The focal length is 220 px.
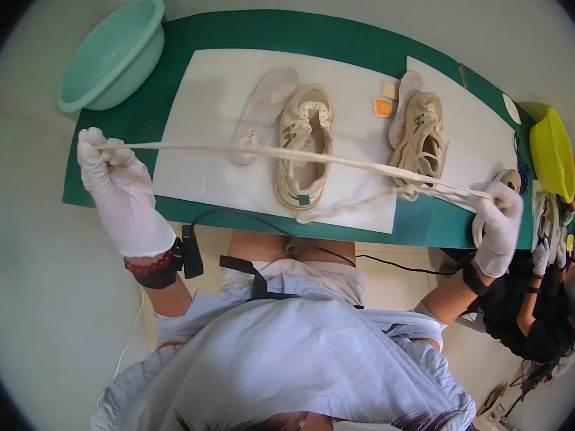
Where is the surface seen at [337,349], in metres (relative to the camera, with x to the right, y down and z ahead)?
(0.055, 0.153, 0.213)

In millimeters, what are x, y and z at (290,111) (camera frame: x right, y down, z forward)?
(4, -185, 363)

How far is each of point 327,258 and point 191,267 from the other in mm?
376

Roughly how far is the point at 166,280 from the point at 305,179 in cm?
26.8

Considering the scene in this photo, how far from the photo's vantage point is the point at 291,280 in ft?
1.45

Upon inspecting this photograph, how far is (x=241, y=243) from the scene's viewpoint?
55.8 centimetres

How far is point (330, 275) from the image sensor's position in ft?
1.76

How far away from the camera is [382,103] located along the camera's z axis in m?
0.41

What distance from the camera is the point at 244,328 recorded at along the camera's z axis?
0.738ft

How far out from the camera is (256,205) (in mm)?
412

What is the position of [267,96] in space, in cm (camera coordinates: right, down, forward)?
(-4.2, -24.1, 40.2)

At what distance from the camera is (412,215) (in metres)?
0.42

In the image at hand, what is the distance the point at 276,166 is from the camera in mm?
396

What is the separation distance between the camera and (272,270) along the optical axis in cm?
56.8
